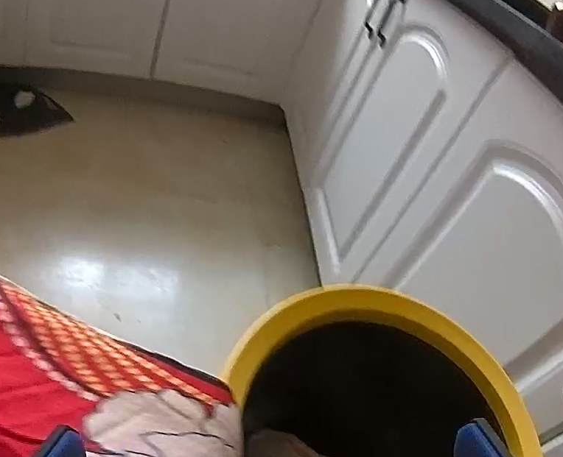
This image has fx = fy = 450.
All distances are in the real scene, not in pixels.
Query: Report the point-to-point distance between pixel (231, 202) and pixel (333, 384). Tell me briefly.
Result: The estimated distance from pixel (333, 384) to pixel (231, 202) is 84.3 centimetres.
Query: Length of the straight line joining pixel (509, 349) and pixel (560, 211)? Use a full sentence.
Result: A string stretched from pixel (509, 349) to pixel (560, 211) would measure 15.5 centimetres.
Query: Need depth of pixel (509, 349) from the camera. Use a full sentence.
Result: From where the picture was taken, pixel (509, 349) is about 42.6 centimetres away.
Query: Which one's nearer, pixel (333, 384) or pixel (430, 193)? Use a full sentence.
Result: The nearer to the camera, of pixel (333, 384) and pixel (430, 193), is pixel (333, 384).
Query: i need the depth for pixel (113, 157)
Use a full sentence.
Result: The distance from the camera to pixel (113, 157) comes out to 117.0 centimetres.
